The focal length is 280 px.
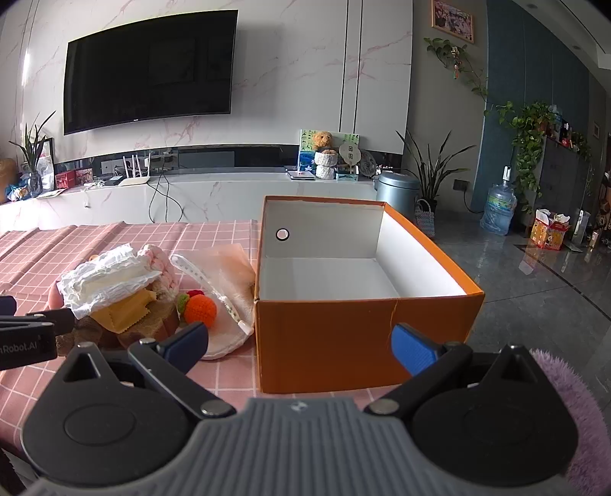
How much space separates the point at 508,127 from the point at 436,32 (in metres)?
1.017

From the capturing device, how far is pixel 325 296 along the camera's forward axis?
0.418 meters

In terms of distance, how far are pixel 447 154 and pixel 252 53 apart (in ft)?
5.242

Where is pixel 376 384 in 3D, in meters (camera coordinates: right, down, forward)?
(0.075, 0.130, 0.265)

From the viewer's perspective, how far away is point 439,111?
1778 millimetres

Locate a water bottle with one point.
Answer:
(498,212)

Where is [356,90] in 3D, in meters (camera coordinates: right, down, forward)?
(0.358, -1.102, 1.633)

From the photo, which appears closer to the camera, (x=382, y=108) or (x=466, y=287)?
(x=466, y=287)

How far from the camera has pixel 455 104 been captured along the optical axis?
5.776ft

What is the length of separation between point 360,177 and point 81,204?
1836mm

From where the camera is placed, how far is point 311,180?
1653mm

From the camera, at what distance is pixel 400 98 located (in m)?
1.689

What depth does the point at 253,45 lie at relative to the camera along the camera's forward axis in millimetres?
1401

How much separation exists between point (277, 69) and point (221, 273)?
1.691m

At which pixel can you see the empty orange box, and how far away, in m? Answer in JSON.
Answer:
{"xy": [367, 336], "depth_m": 0.231}

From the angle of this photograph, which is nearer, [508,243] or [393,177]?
[393,177]

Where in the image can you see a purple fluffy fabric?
[573,401]

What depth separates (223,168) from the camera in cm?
175.4

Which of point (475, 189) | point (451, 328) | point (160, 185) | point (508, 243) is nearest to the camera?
point (451, 328)

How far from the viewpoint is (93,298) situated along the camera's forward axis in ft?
0.765
